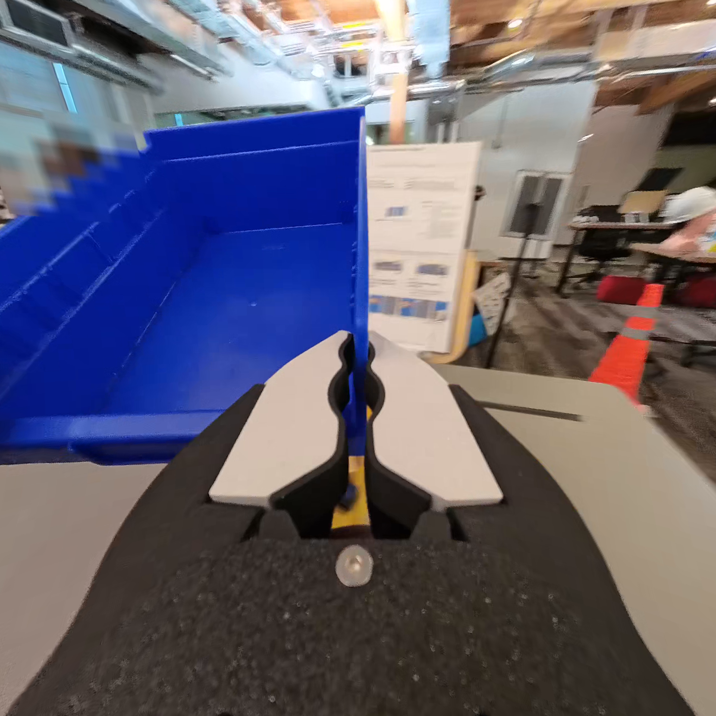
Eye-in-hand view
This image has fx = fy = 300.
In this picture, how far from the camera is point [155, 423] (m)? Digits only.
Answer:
0.133
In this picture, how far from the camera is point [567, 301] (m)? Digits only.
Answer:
3.740
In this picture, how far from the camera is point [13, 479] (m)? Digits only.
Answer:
0.461
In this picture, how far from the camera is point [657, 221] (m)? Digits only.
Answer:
3.315
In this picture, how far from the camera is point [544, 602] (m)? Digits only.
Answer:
0.046
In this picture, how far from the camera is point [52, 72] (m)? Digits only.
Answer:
4.078
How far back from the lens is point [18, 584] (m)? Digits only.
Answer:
0.334
